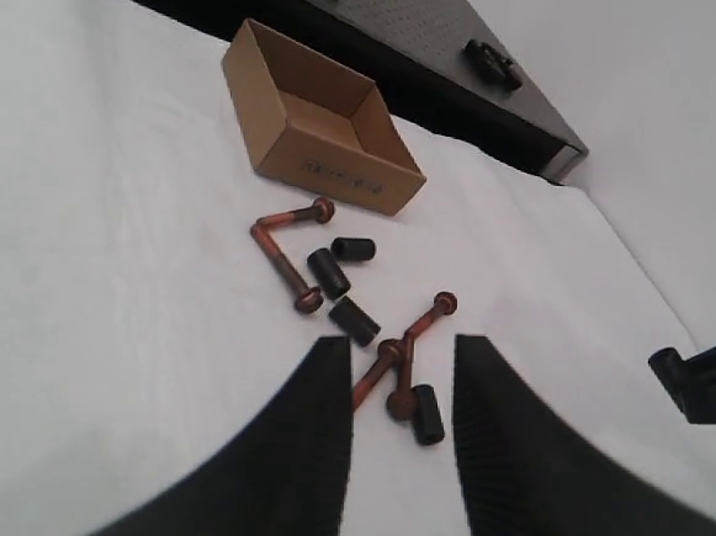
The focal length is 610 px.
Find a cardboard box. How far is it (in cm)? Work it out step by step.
Pixel: (323, 170)
Edge pixels: (227, 82), (424, 183)
Size in pixels = sqrt((424 - 227)**2 + (183 - 82)**2) = 221 px
Physical size ~ 19.0 cm
Distance from the camera = focal length * physical size / size in pixels = 610 * 19.0 / 221 = 52.4 cm
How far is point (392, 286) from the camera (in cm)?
48.0
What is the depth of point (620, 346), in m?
0.68
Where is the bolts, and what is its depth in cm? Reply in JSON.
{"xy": [281, 261], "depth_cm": 39.9}
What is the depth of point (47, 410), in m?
0.26
